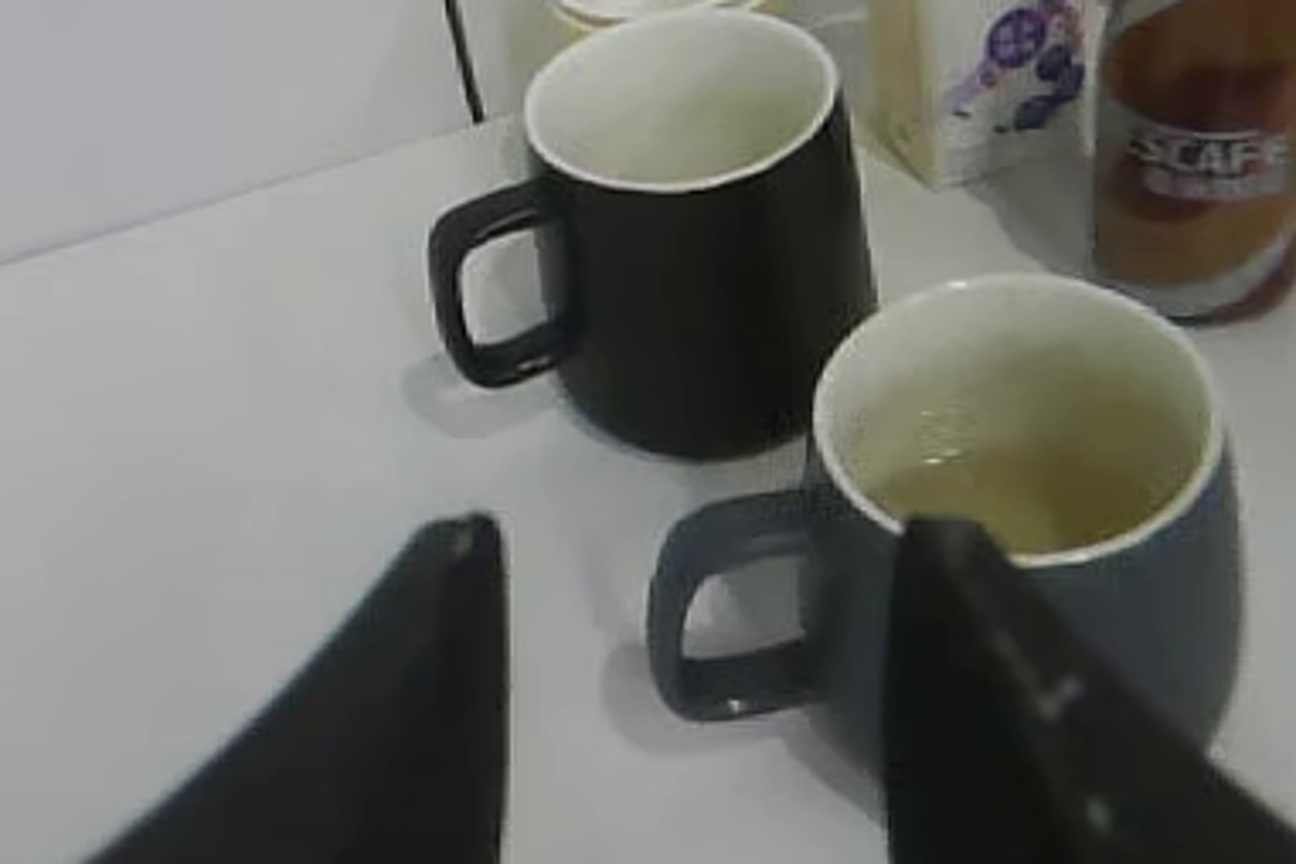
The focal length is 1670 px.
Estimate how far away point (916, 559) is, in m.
0.108
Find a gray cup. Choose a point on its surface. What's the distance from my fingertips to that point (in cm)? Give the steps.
Where the fingertips would meet: at (688, 686), depth ≈ 12.0 cm
Gray cup: at (1045, 403), depth ≈ 36.1 cm
Ahead = object depth − fingertip depth = 36.1 − 12.0 = 24.1 cm
Right of the fingertips ≈ 8.2 cm
Down from the fingertips ≈ 1.0 cm
Distance = √(ahead² + right² + down²) = √(24.1² + 8.2² + 1.0²) = 25.5 cm
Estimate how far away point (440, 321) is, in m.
0.422
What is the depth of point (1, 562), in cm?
43.6
